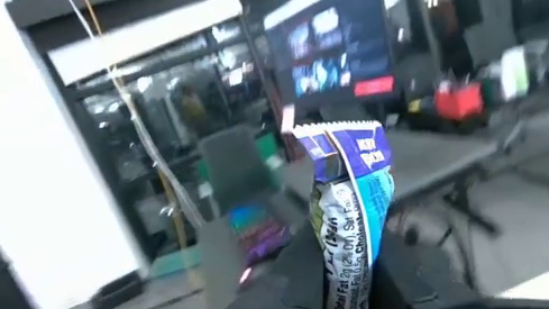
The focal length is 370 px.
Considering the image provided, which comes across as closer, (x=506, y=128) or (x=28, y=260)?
(x=28, y=260)

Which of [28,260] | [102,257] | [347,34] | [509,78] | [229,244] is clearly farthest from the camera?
[102,257]

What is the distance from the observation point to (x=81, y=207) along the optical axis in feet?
10.255

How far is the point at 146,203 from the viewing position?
344.7cm

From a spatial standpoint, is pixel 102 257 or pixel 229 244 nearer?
pixel 229 244

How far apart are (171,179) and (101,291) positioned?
43.21 inches

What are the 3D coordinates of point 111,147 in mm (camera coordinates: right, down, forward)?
(-1419, -55, 3303)

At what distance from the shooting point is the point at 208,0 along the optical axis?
3.081 m

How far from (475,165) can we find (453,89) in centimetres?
135.9

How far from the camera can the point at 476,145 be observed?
0.907 m

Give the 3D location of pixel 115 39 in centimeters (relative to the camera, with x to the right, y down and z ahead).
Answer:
(-127.9, -92.1, 306.9)

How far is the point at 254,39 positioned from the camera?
322.0 centimetres

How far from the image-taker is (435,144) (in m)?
1.014

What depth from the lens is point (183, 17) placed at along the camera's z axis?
10.139 ft

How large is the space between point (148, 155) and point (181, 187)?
408 millimetres

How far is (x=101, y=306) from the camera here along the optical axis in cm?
301.6

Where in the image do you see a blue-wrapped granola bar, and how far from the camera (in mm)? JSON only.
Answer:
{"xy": [347, 220], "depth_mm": 83}

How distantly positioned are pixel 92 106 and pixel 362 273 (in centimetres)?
350.4
